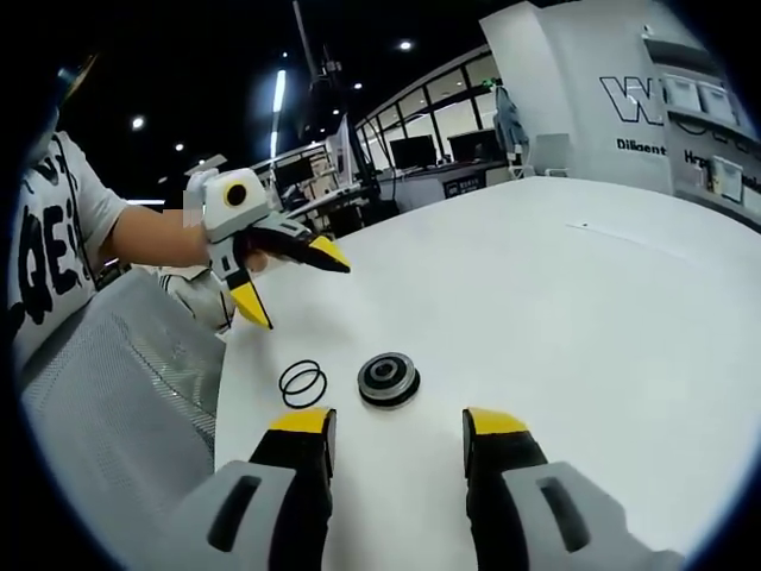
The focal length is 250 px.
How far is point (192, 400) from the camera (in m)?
0.194
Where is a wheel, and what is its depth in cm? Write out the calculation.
Position in the image: (389, 378)
Opposite edges: (360, 394), (415, 366)
Size in the image = sqrt((415 - 360)**2 + (394 - 366)**2) = 62 px
True size ~ 4.2 cm
Depth = focal length * true size / size in the image = 250 * 4.2 / 62 = 16.9 cm
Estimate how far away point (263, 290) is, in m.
0.464
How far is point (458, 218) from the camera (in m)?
0.529
